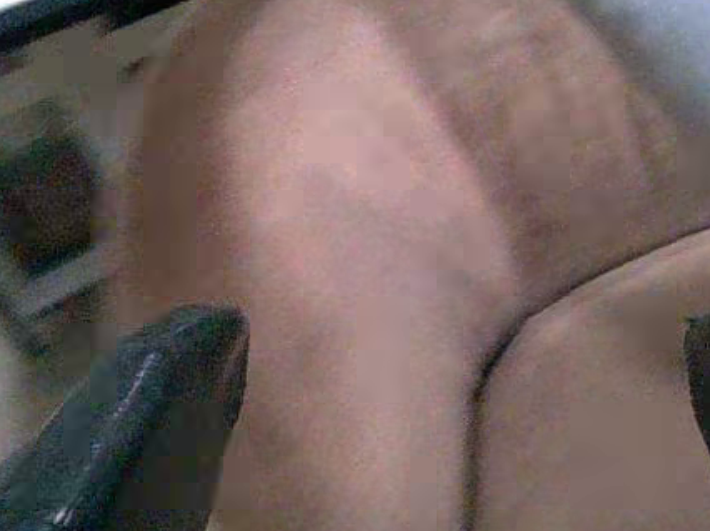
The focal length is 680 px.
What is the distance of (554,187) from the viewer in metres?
0.541

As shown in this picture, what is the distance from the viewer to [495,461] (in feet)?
1.619

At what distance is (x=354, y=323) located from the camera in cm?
37.3

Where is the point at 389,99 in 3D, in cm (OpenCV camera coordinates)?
(2.4, -11.3, 46.0)

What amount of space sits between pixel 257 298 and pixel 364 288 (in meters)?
0.068

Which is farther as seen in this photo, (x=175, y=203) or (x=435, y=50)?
(x=435, y=50)

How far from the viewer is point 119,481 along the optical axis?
6.5 cm

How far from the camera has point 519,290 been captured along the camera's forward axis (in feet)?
1.854

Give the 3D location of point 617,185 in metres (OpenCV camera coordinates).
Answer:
(0.224, -0.068, 0.559)

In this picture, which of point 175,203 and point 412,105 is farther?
point 412,105

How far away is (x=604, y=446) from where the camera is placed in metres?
0.462

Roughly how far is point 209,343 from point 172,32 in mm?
411

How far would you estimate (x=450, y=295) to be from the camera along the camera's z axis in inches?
18.73

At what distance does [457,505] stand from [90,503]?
39.8 centimetres

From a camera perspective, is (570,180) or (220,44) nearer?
(220,44)

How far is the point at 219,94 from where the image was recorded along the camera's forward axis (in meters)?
0.406

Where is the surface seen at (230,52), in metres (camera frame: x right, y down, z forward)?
(-0.075, -0.130, 0.424)

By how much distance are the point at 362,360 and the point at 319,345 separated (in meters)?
0.029

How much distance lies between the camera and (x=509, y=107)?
51.1cm

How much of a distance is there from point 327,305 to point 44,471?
0.301 m

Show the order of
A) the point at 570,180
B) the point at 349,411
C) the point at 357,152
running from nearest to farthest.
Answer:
the point at 349,411, the point at 357,152, the point at 570,180

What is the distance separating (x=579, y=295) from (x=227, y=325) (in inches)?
21.43

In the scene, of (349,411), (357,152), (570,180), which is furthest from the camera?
(570,180)
